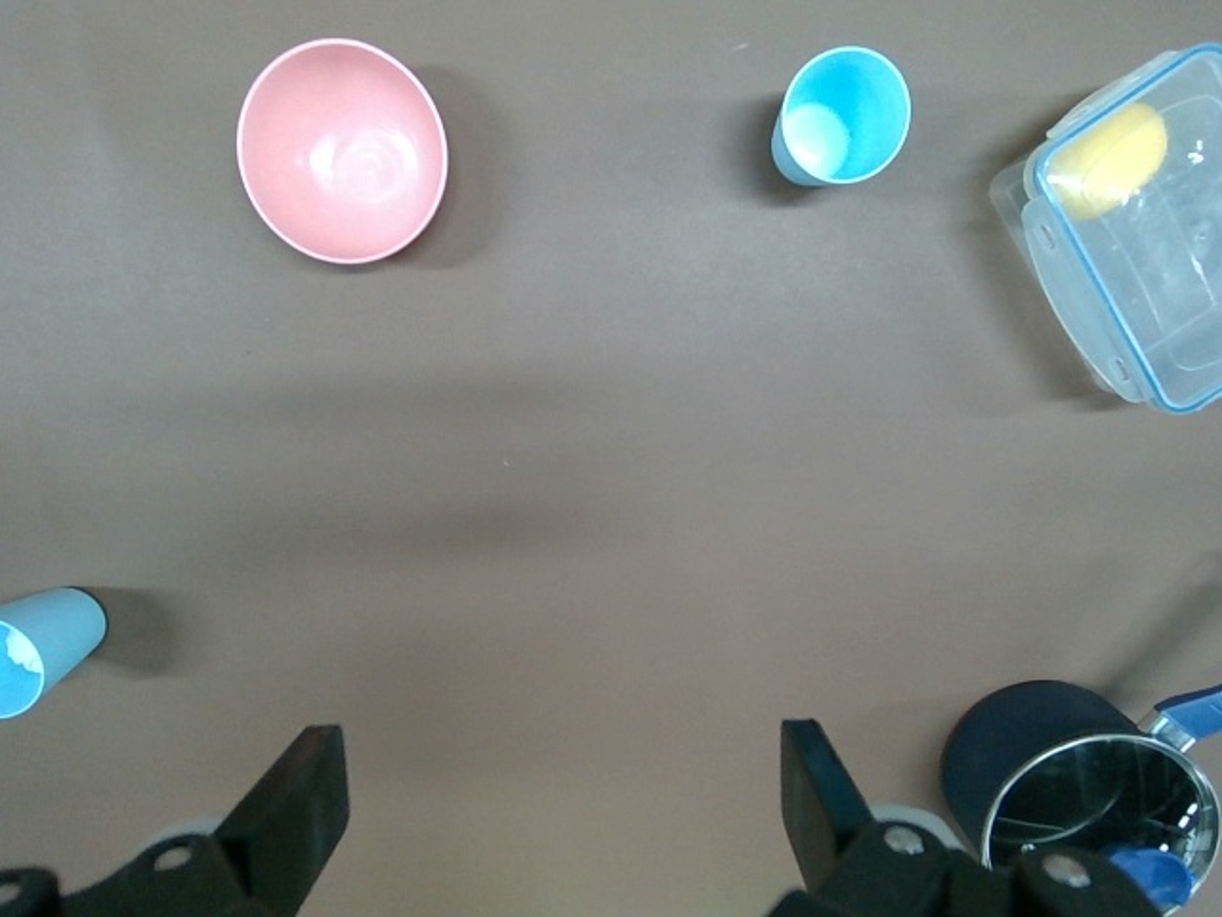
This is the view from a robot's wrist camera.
- Would a person facing the camera need to reach to their left to get the sky-blue cup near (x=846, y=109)?
- yes
- Assuming x increases rightward, does the pink bowl near (x=340, y=134) have a larger x-coordinate than the image's centre pixel?
- no
- To drag the sky-blue cup away from the centre of the photo, which way should it be pulled, right or left?
- right
- Would the pink bowl near (x=340, y=134) be cut away before the middle if you cropped the photo bit by bit from its left side?
- yes
